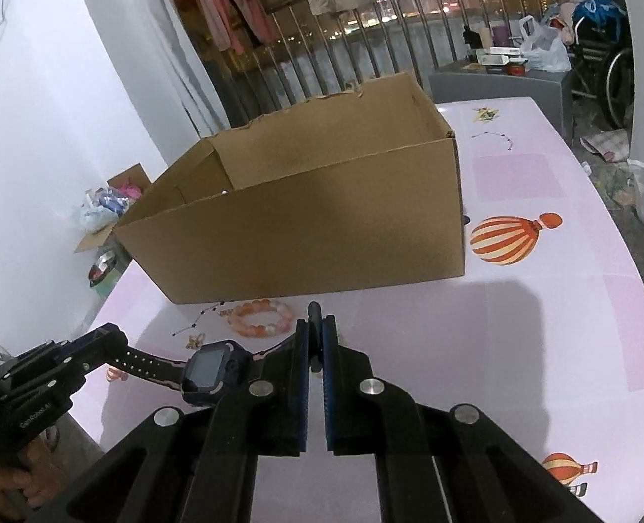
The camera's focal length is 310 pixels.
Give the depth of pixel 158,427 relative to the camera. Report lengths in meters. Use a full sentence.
Looking through the camera, pixel 158,427 is about 0.061 meters away.
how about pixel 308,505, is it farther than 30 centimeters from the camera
Nope
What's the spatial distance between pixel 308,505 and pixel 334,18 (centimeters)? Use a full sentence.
The direct distance between pixel 308,505 and pixel 334,18 works out to 235.5 centimeters.
